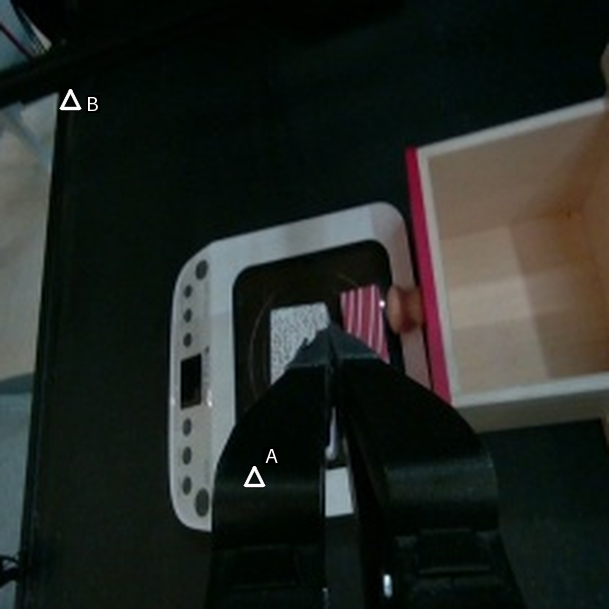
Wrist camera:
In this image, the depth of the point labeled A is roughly 73 millimetres.
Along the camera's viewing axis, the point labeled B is 433 millimetres out.
